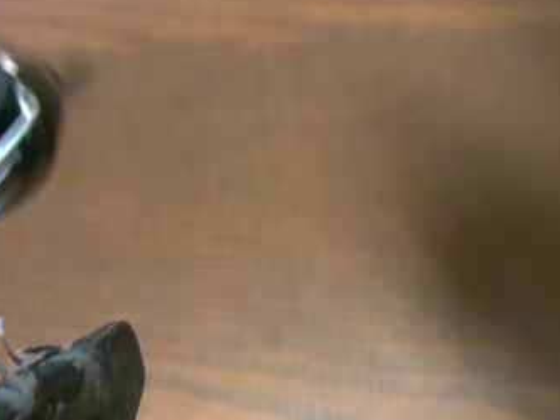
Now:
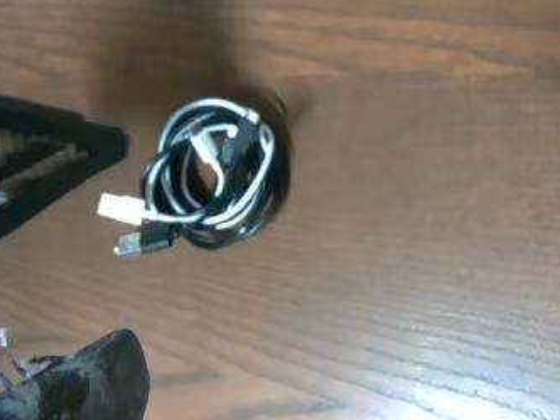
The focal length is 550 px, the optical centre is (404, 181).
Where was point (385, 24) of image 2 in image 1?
[180, 0]
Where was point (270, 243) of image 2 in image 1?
[20, 226]
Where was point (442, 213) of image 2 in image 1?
[227, 174]
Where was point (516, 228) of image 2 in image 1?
[305, 182]
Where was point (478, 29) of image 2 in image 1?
[273, 3]
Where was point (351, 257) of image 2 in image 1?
[120, 231]
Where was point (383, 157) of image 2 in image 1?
[167, 124]
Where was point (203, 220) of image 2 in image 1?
out of view
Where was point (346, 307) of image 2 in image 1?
[107, 288]
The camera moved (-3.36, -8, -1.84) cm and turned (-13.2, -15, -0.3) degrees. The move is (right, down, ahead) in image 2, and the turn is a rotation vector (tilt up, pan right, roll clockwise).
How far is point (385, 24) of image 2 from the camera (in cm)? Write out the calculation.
Same point in image 1: (180, 0)
Lens distortion: small
With the camera's turn undone = (180, 0) rotated by (13.2, 15, 0.3) degrees = (322, -137)
Parallax in y = -137 - 24 = -161 px
Pixels from centre = -137 - 181 = -318 px
Depth = (focal length * move down - pixels from centre * move ahead) / parallax = (550 * (-8) - (-318) * (-1.84)) / (-161) = (-4400 - 585.12) / (-161) = -4985.12 / (-161) = 31.0 cm
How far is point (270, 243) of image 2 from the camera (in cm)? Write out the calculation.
Same point in image 1: (20, 226)
Lens distortion: small
With the camera's turn undone = (20, 226) rotated by (13.2, 15, 0.3) degrees = (203, 99)
Parallax in y = 99 - 243 = -144 px
Pixels from centre = 99 - 181 = -82 px
Depth = (focal length * move down - pixels from centre * move ahead) / parallax = (550 * (-8) - (-82) * (-1.84)) / (-144) = (-4400 - 150.88) / (-144) = -4550.88 / (-144) = 31.6 cm
